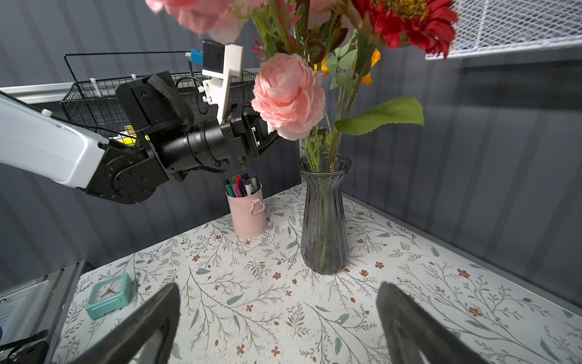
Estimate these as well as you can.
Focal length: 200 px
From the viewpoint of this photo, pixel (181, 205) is 618 mm away.
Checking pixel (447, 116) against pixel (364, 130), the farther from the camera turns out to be pixel (447, 116).
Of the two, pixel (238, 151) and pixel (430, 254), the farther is pixel (430, 254).
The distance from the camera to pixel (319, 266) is 409 mm.
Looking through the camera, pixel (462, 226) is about 459 mm away.
